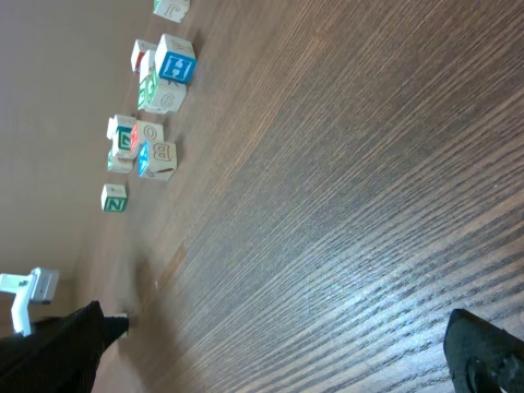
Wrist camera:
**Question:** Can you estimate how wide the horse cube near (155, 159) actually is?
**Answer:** Roughly 1.4 in.

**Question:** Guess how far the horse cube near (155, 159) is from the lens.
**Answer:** Somewhere near 13.6 in.

